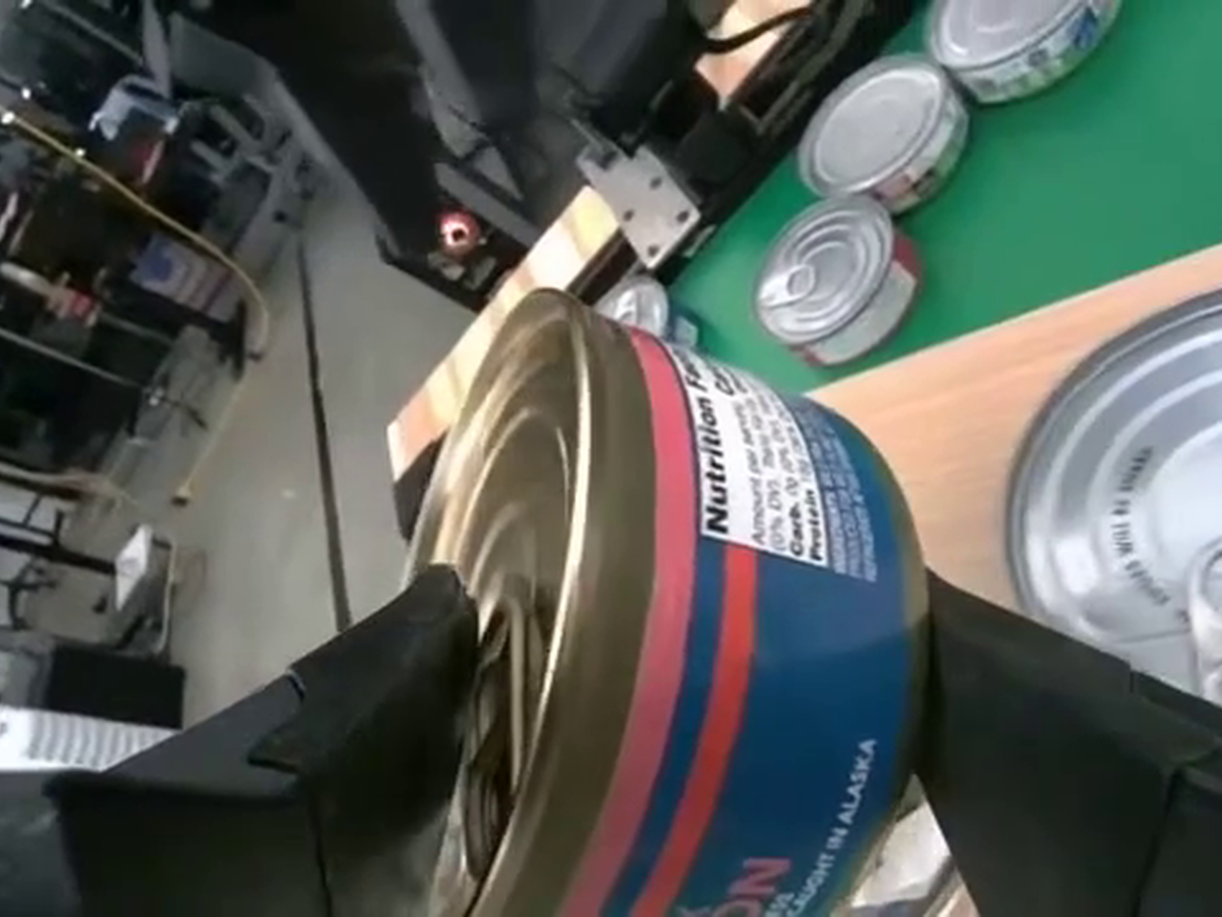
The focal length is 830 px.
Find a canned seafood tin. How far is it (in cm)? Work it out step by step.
Position in the image: (836, 284)
Endpoints: (775, 335), (896, 230)
Apparent size = √((896 − 775)² + (335 − 230)²) = 160 px
Physical size ≈ 7.8 cm
Distance = focal length × physical size ÷ apparent size = 830 × 7.8 ÷ 160 = 40.5 cm
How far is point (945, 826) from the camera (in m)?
0.088
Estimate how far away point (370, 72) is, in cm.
20.3
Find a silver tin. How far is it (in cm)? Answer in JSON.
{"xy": [1006, 42], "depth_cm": 40.7}
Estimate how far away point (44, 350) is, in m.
3.864
